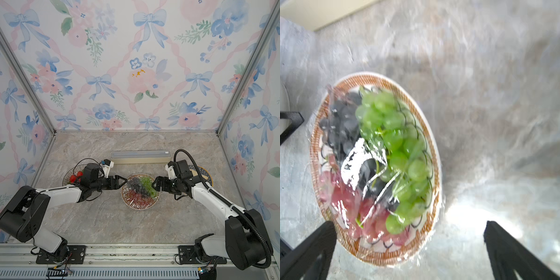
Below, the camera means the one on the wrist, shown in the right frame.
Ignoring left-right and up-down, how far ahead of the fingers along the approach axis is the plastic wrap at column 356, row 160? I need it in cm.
7.8 centimeters ahead.
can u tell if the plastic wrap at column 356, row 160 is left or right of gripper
From what I can see, left.
